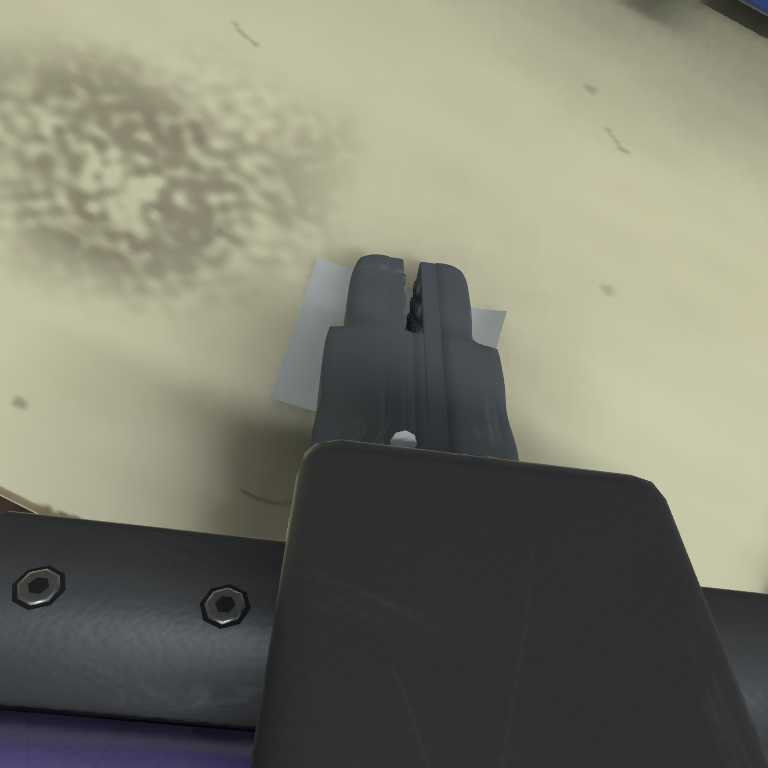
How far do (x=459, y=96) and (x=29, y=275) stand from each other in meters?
0.114

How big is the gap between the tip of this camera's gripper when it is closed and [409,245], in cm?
2.2

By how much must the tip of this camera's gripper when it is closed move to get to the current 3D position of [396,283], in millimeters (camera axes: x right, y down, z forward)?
(-1, -4, -18)

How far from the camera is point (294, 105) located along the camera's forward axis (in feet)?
0.559

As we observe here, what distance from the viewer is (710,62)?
181 millimetres

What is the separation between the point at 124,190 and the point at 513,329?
0.100 meters

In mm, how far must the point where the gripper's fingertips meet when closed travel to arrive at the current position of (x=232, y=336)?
41

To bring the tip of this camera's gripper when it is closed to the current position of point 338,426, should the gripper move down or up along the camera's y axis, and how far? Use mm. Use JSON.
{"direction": "down", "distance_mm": 23}

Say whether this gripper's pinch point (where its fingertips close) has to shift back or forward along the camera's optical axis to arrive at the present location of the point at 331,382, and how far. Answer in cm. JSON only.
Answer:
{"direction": "back", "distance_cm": 4.6}

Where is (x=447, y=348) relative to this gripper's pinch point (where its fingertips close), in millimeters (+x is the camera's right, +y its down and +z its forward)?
(7, 10, -34)

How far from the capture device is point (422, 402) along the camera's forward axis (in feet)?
0.368

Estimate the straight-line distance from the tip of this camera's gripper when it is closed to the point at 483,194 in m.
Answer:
0.041

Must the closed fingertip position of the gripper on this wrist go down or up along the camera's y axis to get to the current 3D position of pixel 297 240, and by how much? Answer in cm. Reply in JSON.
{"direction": "up", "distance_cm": 1.8}

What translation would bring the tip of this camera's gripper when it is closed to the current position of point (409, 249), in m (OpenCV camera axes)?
(0.002, -0.017, 0.012)

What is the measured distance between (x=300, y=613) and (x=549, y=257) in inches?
5.70

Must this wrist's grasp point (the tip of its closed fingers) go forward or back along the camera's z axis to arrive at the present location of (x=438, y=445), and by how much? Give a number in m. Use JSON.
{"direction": "back", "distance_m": 0.053}

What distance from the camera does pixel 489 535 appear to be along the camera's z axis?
0.167 ft

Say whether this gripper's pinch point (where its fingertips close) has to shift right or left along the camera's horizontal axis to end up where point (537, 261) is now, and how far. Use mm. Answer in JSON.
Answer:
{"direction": "right", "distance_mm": 35}

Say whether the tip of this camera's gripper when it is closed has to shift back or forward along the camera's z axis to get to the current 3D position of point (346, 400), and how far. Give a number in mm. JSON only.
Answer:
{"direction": "back", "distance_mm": 49}

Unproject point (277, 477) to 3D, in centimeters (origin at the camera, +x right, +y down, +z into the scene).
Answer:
(-2.5, 2.2, 16.2)
